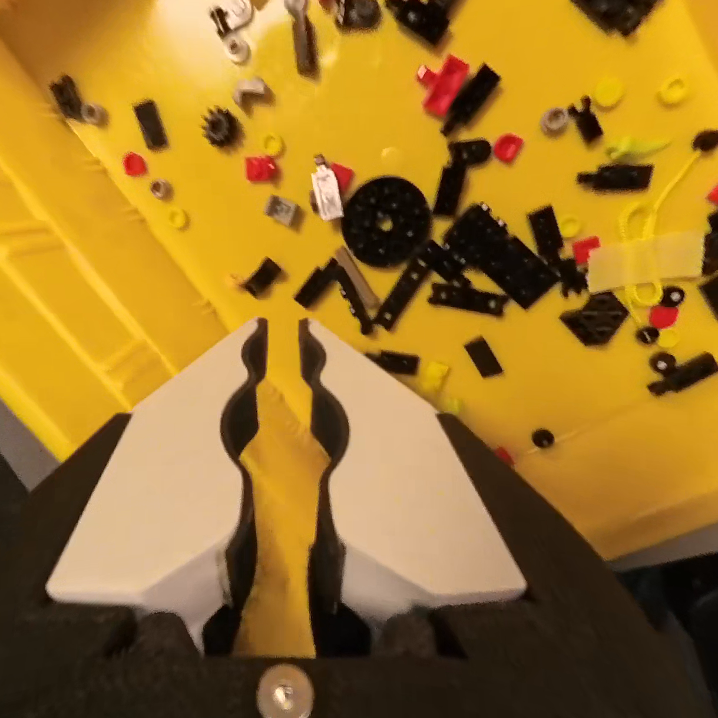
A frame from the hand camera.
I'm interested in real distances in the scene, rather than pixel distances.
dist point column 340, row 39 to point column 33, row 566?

17.7 centimetres

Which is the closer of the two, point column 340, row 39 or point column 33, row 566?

The closer one is point column 33, row 566.

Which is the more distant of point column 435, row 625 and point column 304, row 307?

Point column 304, row 307 sits farther back.

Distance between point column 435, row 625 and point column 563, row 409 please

Best guess: 16.2 centimetres.

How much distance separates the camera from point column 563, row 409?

Maybe 20.8 centimetres.

